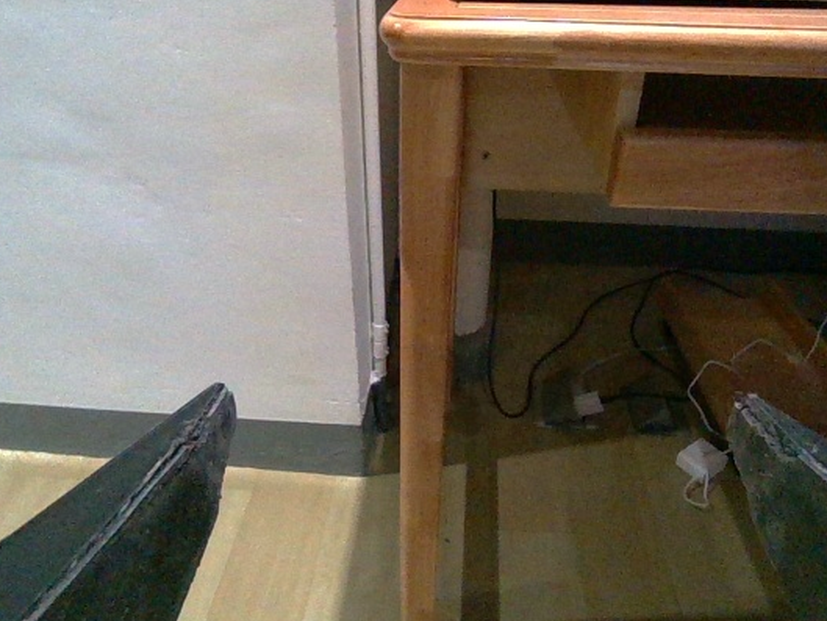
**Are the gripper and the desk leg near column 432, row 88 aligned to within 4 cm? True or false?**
True.

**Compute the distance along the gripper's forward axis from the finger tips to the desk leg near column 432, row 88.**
About 29.1 cm.

